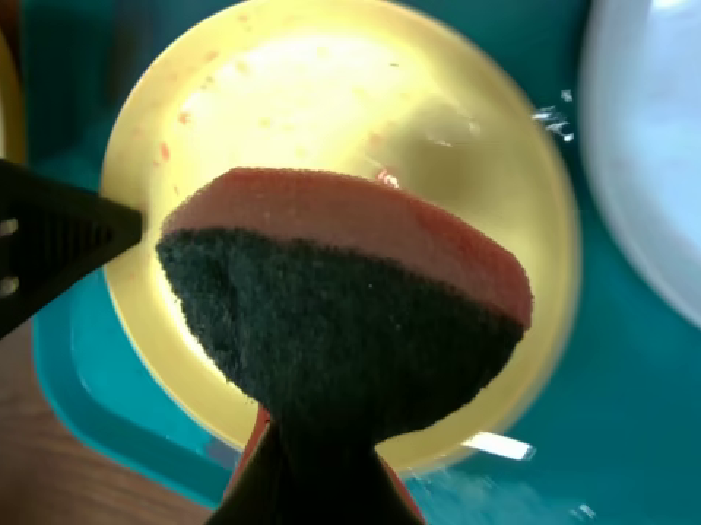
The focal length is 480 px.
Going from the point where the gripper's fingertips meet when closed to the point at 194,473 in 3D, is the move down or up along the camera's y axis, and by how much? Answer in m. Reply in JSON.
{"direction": "down", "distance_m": 0.081}

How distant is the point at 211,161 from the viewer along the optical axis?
0.206 meters

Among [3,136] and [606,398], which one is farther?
[3,136]

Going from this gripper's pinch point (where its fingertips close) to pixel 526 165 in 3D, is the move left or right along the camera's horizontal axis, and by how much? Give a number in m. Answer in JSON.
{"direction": "right", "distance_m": 0.068}

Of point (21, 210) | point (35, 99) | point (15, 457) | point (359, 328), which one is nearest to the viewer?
point (359, 328)

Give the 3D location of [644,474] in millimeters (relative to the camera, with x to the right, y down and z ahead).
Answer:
(111, 80, 188)

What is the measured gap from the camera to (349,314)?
67 mm

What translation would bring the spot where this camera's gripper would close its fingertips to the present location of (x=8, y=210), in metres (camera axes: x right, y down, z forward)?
(-0.104, -0.051, 0.051)

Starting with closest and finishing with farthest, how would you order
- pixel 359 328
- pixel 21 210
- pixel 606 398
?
pixel 359 328
pixel 21 210
pixel 606 398

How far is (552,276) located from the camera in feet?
0.558

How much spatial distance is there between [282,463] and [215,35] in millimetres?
168

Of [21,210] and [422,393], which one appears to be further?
[21,210]

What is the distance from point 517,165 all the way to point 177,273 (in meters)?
0.133

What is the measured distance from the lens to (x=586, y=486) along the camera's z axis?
7.71 inches

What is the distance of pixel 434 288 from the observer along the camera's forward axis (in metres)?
0.067

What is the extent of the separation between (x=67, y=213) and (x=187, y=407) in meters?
0.115

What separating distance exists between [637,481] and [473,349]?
16.6 centimetres

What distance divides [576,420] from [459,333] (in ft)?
0.492

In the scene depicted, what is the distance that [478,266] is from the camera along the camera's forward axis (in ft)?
0.235

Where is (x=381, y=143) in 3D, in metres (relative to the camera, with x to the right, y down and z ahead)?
(0.012, -0.046, 0.183)

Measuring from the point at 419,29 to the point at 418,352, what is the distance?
13.5cm

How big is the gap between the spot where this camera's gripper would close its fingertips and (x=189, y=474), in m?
0.196

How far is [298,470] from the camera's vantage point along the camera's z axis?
0.071 metres

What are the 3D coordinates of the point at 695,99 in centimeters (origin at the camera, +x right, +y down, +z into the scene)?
(10.1, -4.8, 14.6)

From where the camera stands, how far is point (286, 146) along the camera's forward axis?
195 millimetres

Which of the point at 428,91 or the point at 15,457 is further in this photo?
the point at 15,457

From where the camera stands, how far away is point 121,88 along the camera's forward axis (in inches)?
8.47
